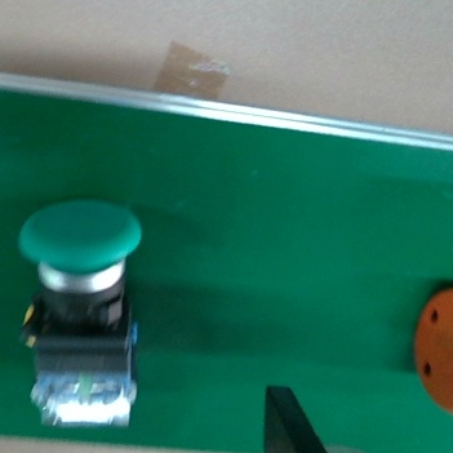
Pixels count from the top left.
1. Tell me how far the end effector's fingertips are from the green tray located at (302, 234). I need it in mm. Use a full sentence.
The green tray located at (302, 234) lies roughly 85mm from the fingertips.
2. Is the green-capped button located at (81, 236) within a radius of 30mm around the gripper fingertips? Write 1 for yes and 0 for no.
0
